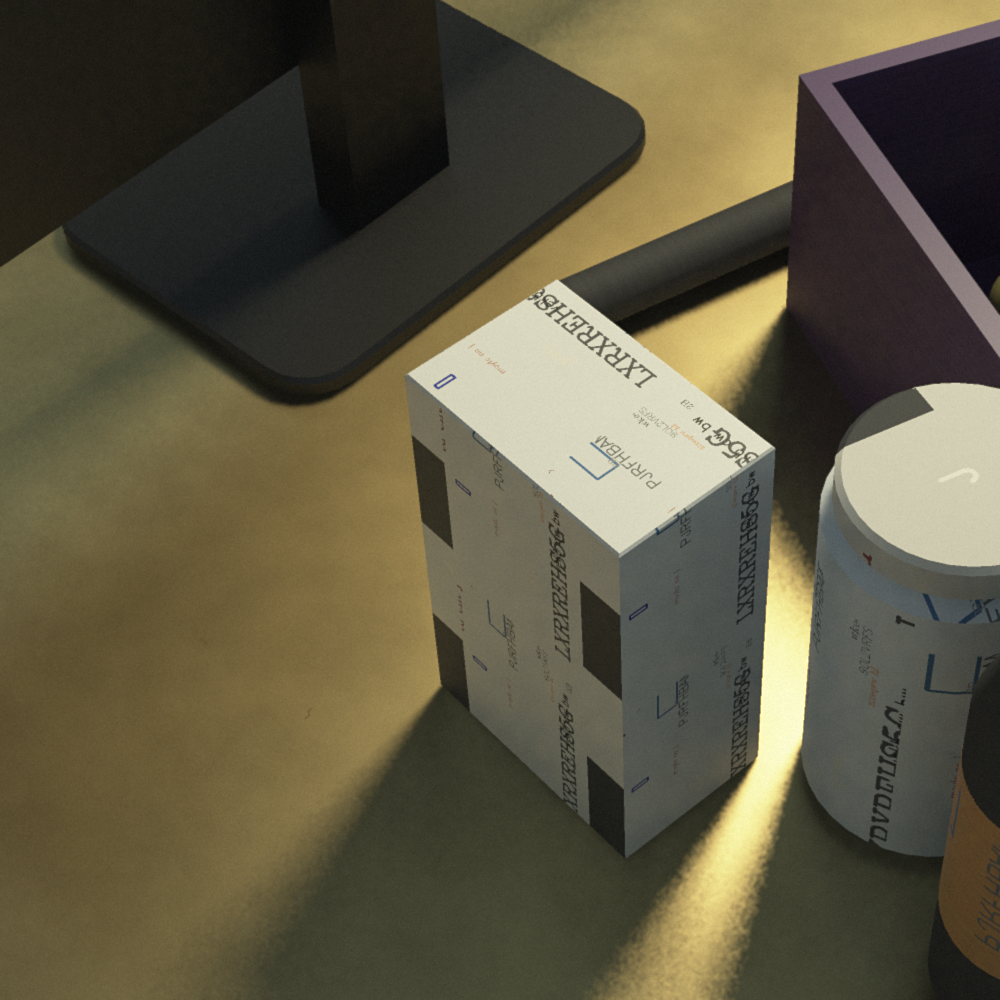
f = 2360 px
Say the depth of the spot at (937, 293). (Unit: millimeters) About 815 mm from the camera.
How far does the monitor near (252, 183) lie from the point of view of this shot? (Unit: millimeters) About 1023 mm from the camera.
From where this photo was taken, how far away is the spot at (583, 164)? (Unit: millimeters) It's about 1020 mm away.
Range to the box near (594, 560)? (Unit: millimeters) Around 694 mm.
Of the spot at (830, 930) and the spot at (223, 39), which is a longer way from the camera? The spot at (223, 39), it's more distant.
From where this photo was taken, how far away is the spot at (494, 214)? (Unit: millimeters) It's roughly 1002 mm from the lens.
